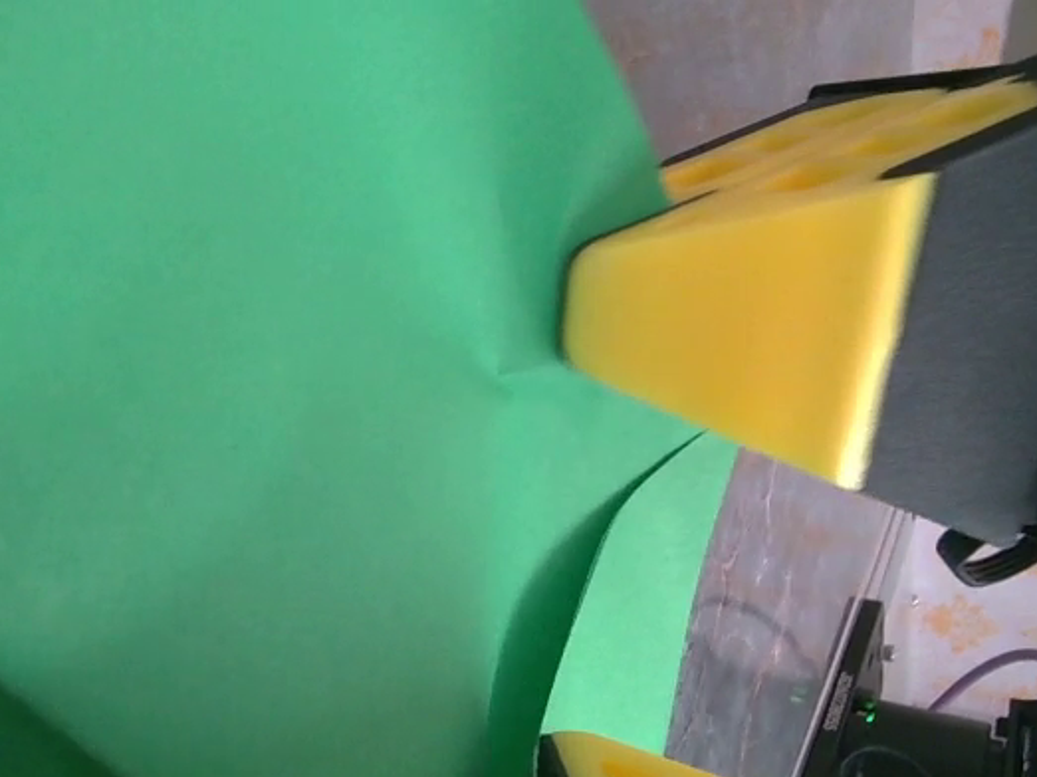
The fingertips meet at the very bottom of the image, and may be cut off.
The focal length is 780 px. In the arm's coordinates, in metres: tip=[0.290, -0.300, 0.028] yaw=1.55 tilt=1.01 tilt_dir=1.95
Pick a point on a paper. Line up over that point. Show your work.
Paper: pixel (221, 399)
Where the gripper would land: (460, 766)
Offset right in the picture: about -0.027 m
Offset up in the picture: about 0.044 m
Picture right, in the arm's axes = (cos(yaw), sin(yaw)) = (cos(1.55), sin(1.55)) = (0.021, 1.000)
Picture up, in the arm's axes = (-sin(yaw), cos(yaw)) = (-1.000, 0.021)
Move = offset right * picture right + offset up * picture up = -0.027 * (0.021, 1.000) + 0.044 * (-1.000, 0.021) = (-0.045, -0.026) m
Goal = tip + move = (0.290, -0.300) + (-0.045, -0.026) = (0.245, -0.326) m
Length of the move = sqrt((-0.045)^2 + (-0.026)^2) = 0.052 m
Lined up before the move (within 0.02 m)? 0.052 >= 0.02, so no
